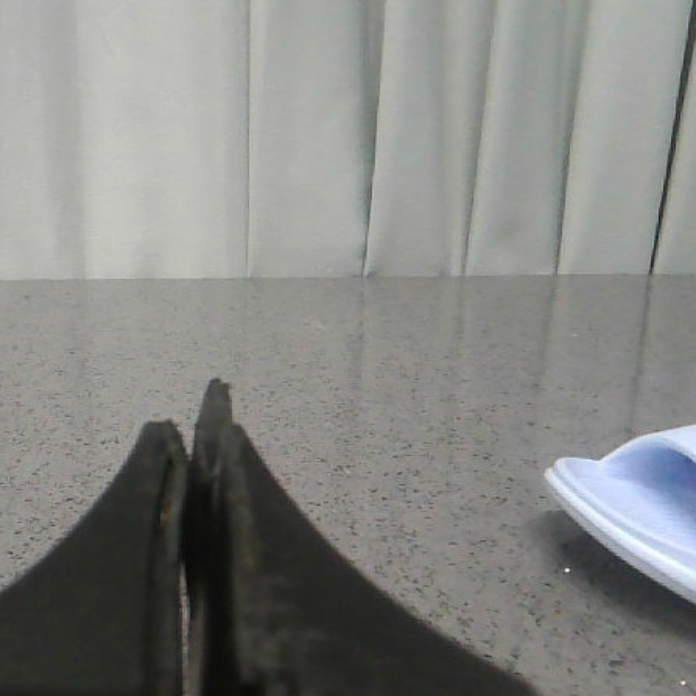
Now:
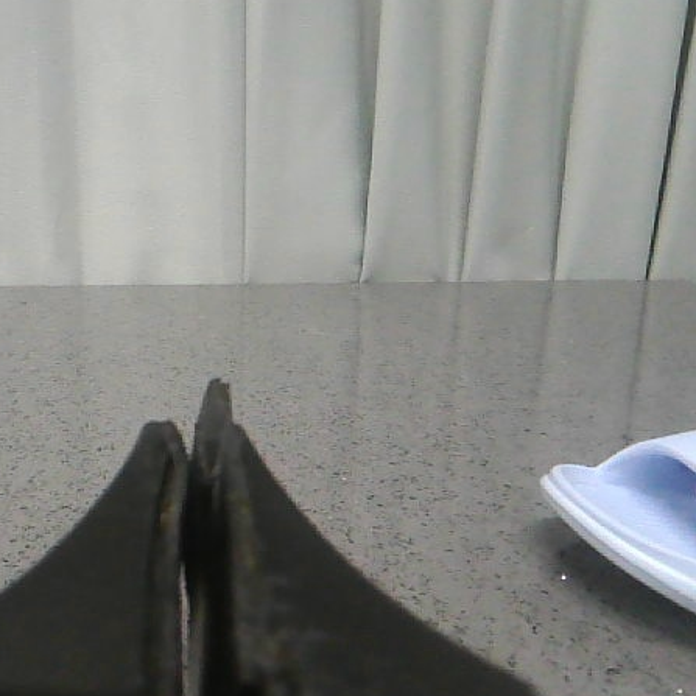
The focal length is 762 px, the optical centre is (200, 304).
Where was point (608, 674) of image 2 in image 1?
[611, 666]
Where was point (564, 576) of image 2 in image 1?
[567, 569]
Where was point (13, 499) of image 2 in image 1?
[17, 491]
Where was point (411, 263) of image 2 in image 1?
[415, 258]
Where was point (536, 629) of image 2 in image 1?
[539, 621]
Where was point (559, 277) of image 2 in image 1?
[562, 272]
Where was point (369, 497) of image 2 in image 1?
[373, 490]
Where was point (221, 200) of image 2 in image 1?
[224, 194]
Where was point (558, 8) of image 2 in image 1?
[562, 1]
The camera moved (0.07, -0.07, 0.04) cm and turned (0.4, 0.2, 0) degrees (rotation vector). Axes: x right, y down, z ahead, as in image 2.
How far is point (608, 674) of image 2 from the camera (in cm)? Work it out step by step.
Match in image 1: (611, 666)
Lens distortion: small
With the camera's turn undone = (611, 666) rotated by (-0.4, -0.2, 0) degrees = (609, 672)
Shift in y = 672 − 674 = -2 px, too small to triangulate
Depth by eye ≈ 24.3 cm
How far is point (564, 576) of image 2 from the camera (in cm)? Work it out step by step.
Match in image 1: (567, 569)
Lens distortion: small
With the camera's turn undone = (567, 569) rotated by (-0.4, -0.2, 0) degrees = (565, 575)
Shift in x = 565 − 564 = 1 px, too small to triangulate
Depth by eye ≈ 29.3 cm
